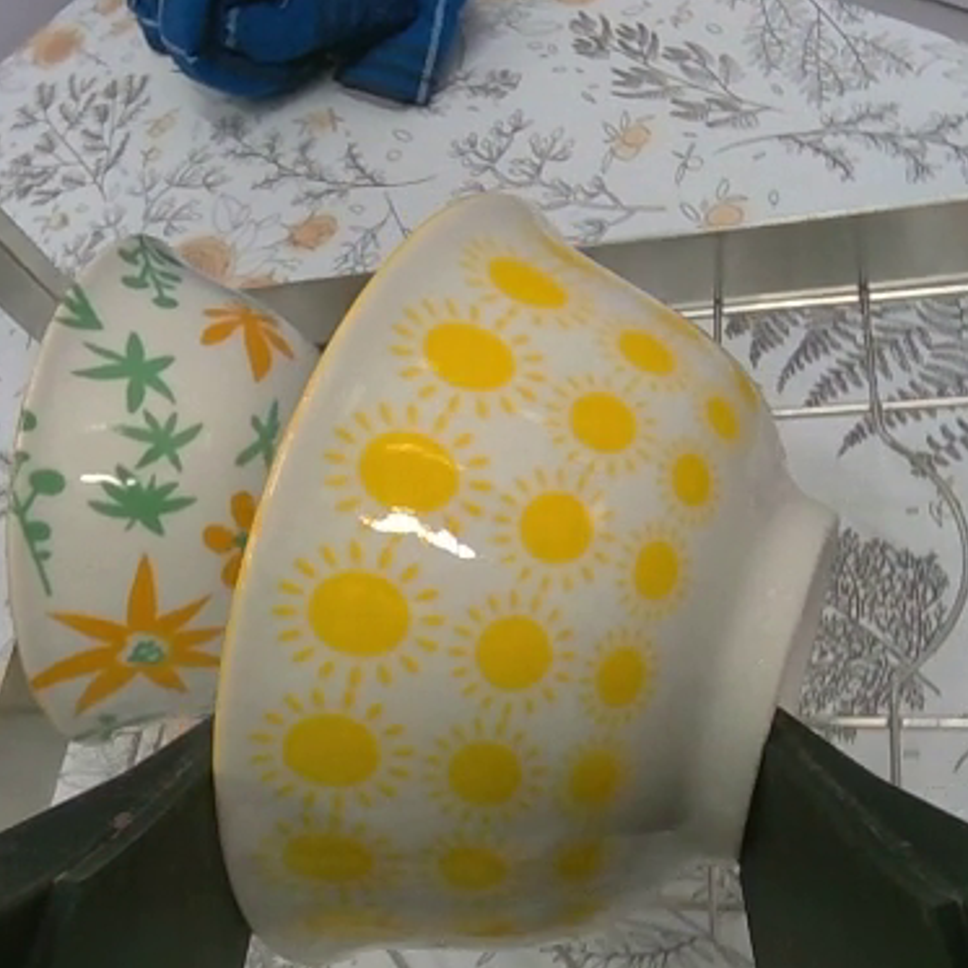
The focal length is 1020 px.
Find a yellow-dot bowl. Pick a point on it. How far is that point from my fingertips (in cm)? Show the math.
Where the fingertips would meet: at (502, 721), depth ≈ 14.9 cm
Yellow-dot bowl: at (538, 572), depth ≈ 11.0 cm
Ahead = object depth - fingertip depth = 11.0 - 14.9 = -3.9 cm
Right of the fingertips ≈ 0.4 cm
Down from the fingertips ≈ -2.1 cm
Straight-line distance = √(ahead² + right² + down²) = √((-3.9)² + 0.4² + (-2.1)²) = 4.4 cm
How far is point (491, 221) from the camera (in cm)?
12.6
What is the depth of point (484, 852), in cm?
11.8
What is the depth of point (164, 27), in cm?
42.1
